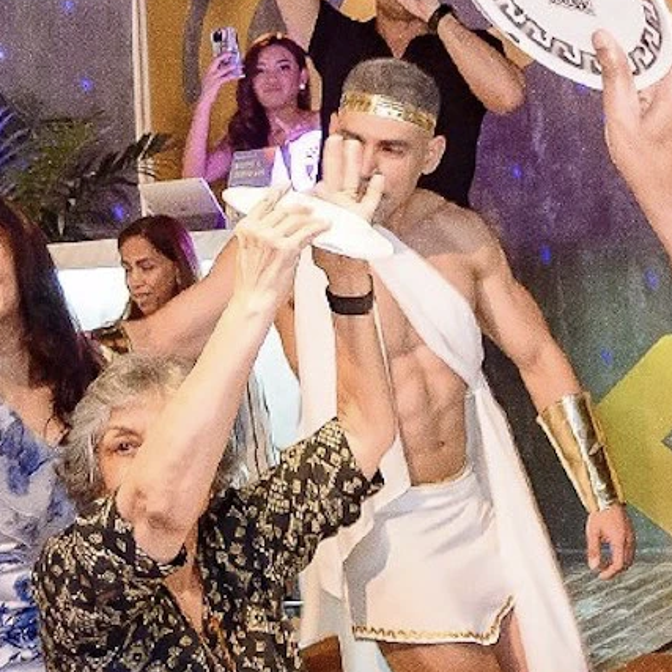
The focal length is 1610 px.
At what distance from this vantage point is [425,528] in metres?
3.41

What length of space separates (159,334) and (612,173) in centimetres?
424

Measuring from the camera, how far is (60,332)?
9.45ft

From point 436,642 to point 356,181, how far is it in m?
1.46

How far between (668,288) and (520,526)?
146 inches

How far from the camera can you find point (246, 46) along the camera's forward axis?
7.80 metres

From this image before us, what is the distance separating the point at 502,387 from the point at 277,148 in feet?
5.69

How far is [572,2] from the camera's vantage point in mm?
1432

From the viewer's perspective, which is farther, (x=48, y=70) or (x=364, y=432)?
(x=48, y=70)

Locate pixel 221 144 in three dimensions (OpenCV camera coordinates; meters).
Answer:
(-0.51, -0.86, 7.13)

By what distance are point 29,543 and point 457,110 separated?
11.3 feet

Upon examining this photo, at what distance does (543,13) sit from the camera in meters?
1.44

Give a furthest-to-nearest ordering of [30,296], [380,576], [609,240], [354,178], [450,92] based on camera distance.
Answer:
1. [609,240]
2. [450,92]
3. [380,576]
4. [30,296]
5. [354,178]

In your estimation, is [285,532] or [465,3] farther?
[465,3]

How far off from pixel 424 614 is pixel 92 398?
1.34 meters

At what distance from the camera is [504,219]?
7.22 metres

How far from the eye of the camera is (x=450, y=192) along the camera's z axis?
592 cm

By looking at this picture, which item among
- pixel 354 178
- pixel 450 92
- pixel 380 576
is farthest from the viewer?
pixel 450 92

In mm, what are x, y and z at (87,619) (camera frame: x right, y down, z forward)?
(-304, 347, 1957)

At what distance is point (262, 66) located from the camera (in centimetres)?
644

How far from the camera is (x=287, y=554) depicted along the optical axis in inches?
87.9

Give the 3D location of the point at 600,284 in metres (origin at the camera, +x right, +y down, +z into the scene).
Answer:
(1.15, -0.23, 7.06)
